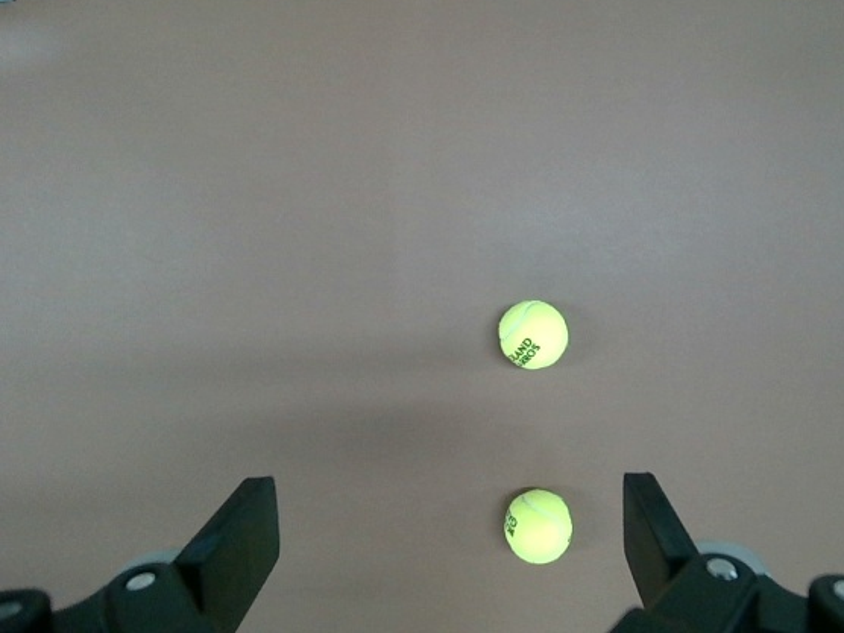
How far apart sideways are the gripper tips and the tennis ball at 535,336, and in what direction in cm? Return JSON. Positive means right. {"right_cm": 5.8}
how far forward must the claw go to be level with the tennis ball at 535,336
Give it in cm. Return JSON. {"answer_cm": 39.3}
